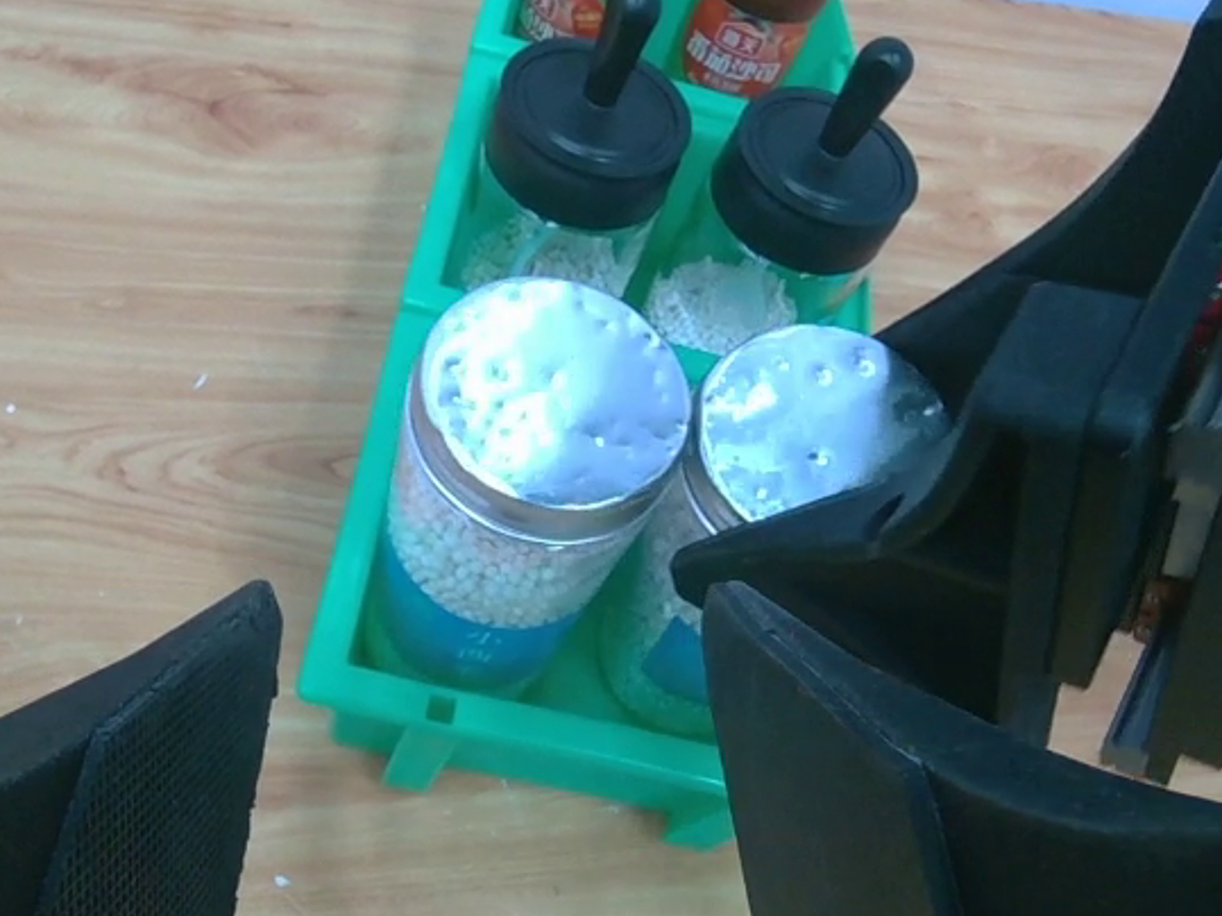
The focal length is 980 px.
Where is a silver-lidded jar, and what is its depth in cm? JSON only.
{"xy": [542, 425], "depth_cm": 19.1}
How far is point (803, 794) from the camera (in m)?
0.108
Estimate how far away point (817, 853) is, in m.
0.103
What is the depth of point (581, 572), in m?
0.216
